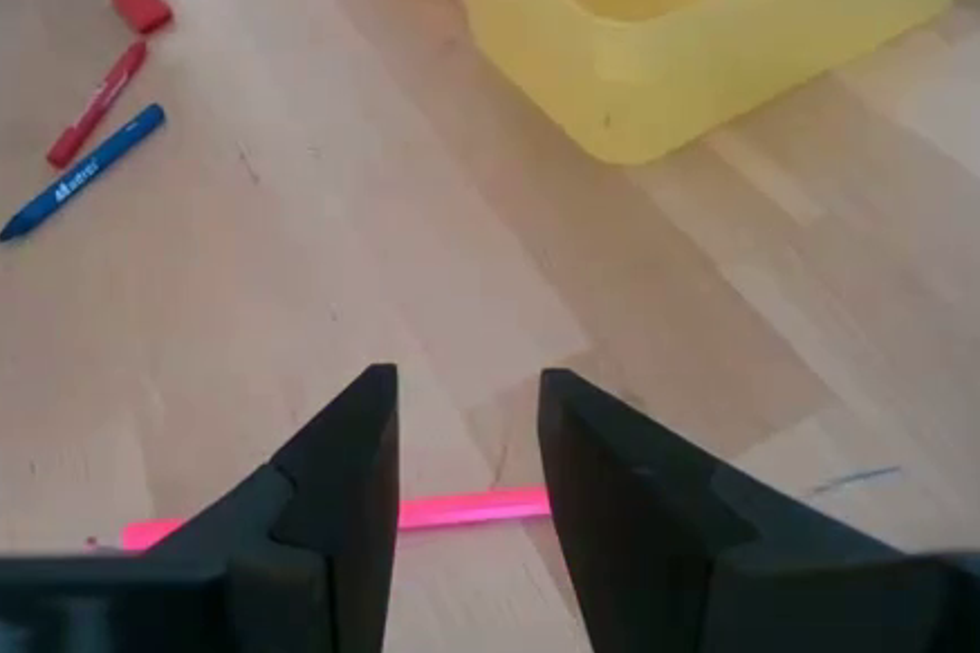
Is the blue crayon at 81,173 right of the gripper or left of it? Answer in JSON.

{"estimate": "left"}

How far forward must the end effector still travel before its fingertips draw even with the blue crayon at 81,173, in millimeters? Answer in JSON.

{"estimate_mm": 203}

